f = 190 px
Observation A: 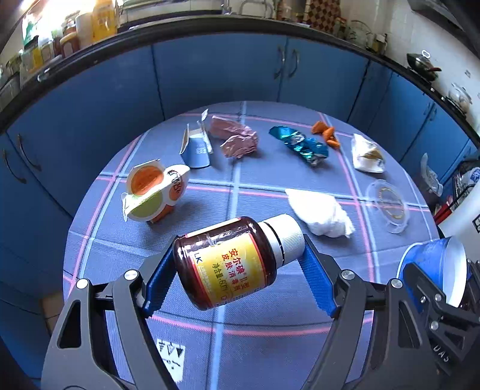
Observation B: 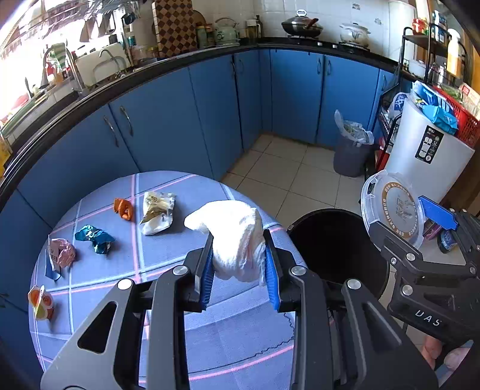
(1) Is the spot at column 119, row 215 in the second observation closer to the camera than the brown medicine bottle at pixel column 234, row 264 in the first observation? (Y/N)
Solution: N
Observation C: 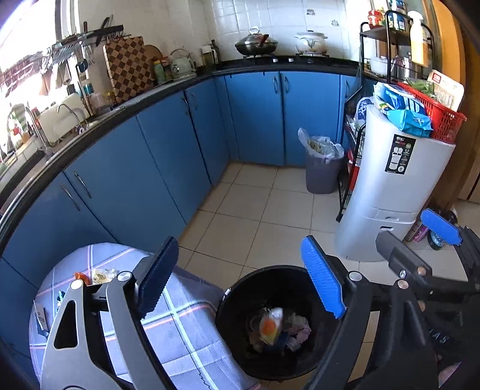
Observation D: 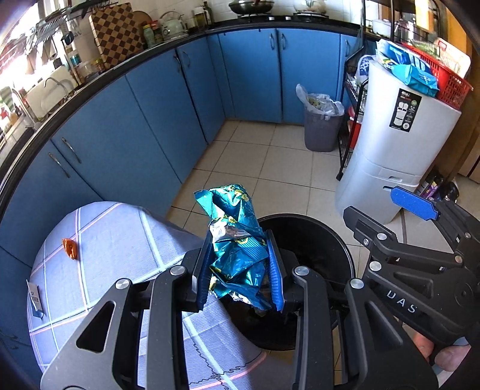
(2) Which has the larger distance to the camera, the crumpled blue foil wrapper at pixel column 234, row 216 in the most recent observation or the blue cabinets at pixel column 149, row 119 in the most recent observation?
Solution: blue cabinets
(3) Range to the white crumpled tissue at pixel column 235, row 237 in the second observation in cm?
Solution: 10.0
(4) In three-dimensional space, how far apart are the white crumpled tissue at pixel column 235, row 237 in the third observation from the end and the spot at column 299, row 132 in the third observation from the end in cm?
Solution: 140.4
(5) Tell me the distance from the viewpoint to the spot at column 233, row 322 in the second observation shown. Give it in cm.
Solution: 16.8
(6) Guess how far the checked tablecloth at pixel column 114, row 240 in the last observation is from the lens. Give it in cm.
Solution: 23.6
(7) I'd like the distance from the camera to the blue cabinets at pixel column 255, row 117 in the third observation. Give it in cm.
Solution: 118.7
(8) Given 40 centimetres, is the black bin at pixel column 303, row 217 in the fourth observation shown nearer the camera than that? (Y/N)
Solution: Y
